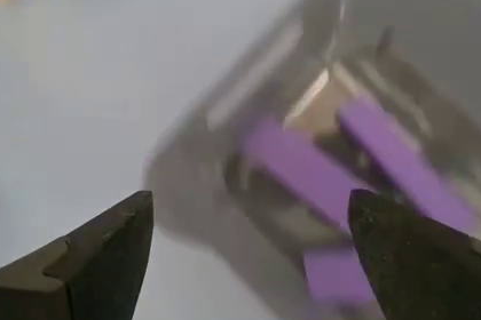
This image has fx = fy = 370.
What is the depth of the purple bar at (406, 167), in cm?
16.6
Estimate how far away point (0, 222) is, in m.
0.269
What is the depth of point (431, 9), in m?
0.194
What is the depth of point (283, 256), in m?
0.213
